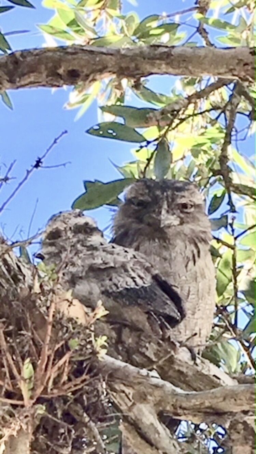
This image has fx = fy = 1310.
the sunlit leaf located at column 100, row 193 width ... 0.04 metres
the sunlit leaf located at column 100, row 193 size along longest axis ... 0.09 metres
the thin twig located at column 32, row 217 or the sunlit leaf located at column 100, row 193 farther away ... the sunlit leaf
